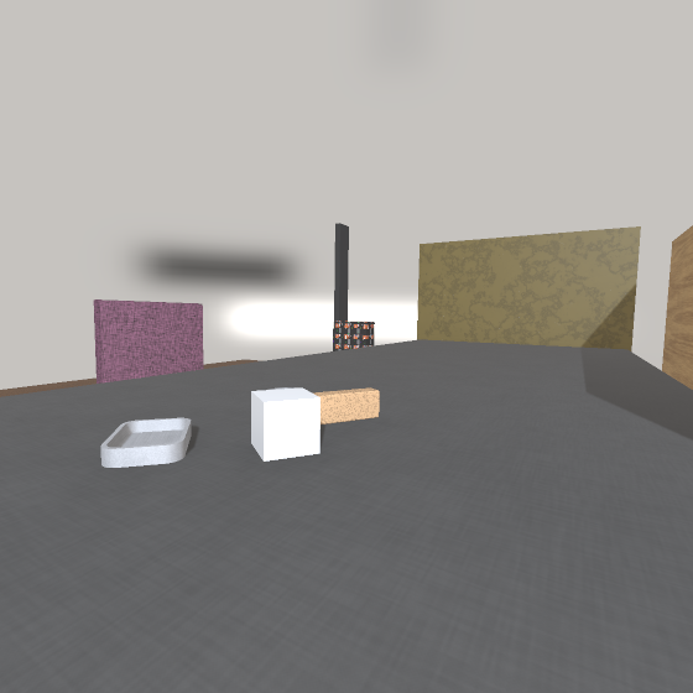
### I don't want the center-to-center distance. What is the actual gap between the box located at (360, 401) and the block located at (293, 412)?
about 3.0 centimeters

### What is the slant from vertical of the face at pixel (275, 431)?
about 0 deg

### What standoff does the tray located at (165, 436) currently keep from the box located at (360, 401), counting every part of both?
about 9.7 centimeters

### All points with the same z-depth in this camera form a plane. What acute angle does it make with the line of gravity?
about 5 deg

